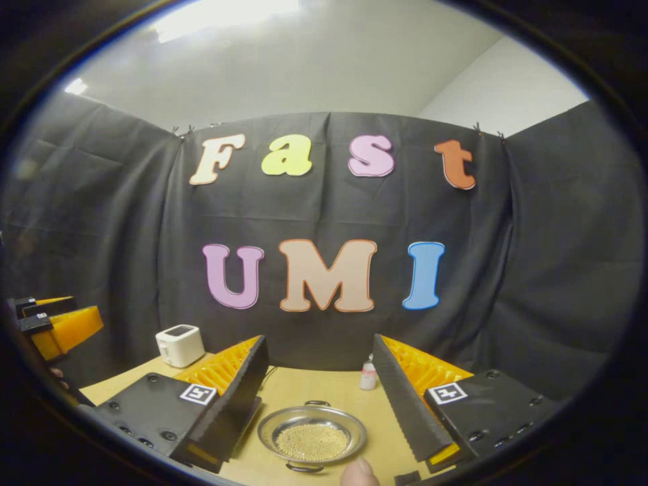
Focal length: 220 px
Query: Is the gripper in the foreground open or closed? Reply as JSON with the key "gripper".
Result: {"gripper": "open"}
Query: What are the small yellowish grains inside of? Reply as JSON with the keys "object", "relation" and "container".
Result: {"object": "yellowish grains", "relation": "in", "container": "round silver metal pan"}
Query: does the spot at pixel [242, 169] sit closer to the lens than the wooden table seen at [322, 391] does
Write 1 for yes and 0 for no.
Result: 0
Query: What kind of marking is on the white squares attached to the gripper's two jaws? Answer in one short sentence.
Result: Each square carries a black-and-white printed tag pattern.
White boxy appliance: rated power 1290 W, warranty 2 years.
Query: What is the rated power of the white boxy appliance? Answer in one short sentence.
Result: Its rated power is 1290 W.
